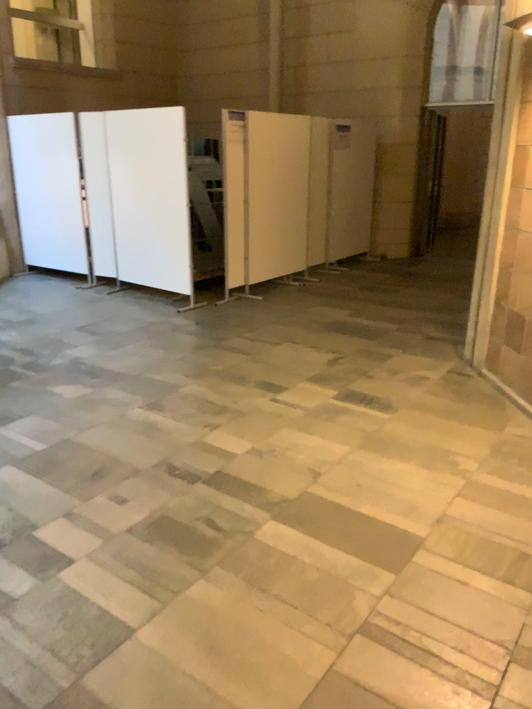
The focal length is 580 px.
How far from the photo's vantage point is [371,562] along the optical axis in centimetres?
231

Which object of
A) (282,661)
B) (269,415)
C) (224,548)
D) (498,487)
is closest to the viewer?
(282,661)

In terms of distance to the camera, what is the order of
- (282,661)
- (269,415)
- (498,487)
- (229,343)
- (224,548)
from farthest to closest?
1. (229,343)
2. (269,415)
3. (498,487)
4. (224,548)
5. (282,661)

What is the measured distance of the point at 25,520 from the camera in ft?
8.30

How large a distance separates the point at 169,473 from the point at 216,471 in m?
0.24

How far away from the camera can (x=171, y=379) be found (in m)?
4.11

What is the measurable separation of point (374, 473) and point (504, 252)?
195 cm

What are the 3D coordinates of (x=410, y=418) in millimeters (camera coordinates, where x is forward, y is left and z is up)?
(3562, -885, -436)

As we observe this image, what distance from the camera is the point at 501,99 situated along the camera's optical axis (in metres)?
3.83

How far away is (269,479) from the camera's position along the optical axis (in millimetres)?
2887

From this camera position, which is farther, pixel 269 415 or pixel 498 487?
pixel 269 415

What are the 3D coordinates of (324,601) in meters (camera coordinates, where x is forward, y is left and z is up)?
(2.11, -0.21, -0.92)

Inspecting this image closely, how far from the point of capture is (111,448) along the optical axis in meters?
3.16

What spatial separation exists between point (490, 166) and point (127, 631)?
3647mm

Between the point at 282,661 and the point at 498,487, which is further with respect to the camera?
the point at 498,487

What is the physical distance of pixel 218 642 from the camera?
1.93 metres

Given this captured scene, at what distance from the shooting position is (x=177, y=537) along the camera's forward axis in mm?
2443

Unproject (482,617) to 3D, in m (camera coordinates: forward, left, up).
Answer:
(2.04, -0.76, -0.95)

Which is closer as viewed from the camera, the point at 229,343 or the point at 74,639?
the point at 74,639

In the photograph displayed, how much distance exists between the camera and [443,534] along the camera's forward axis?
2.48m

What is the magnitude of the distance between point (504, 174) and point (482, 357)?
127cm

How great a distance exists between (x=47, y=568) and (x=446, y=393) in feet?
8.87

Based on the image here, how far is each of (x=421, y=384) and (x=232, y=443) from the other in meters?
1.54
